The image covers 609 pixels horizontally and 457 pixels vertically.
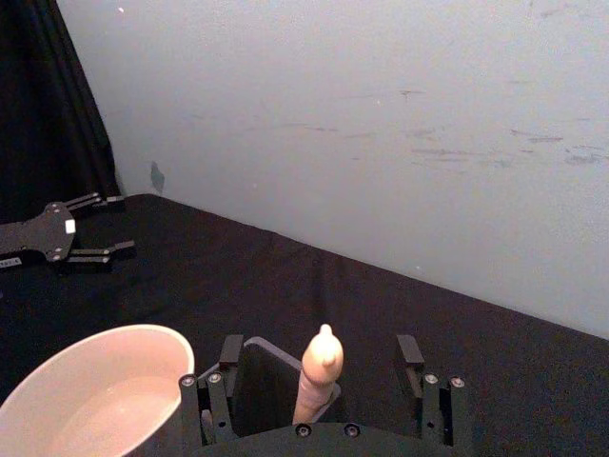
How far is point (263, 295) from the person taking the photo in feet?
1.514

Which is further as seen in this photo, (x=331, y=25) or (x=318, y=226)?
(x=318, y=226)

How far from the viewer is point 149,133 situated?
0.781 m

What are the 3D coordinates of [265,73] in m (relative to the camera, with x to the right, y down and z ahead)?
(-0.049, -0.208, 0.500)

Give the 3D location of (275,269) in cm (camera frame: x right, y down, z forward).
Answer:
(-3.7, 5.6, 51.0)

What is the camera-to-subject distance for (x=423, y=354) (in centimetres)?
35.1

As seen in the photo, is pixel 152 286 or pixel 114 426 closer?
pixel 114 426

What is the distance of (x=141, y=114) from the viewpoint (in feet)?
2.537

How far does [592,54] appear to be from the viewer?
277 mm

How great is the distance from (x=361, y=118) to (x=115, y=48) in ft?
1.892

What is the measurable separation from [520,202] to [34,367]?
0.519m

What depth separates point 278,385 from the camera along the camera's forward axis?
8.30 inches

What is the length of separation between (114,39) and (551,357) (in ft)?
2.802

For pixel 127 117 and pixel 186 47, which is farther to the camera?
pixel 127 117

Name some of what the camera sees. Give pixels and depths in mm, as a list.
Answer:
- handle [320,374]: 154 mm

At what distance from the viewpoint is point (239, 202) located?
2.176 ft

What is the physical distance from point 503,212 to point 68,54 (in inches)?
37.57

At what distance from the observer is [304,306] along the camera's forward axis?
43.3 centimetres
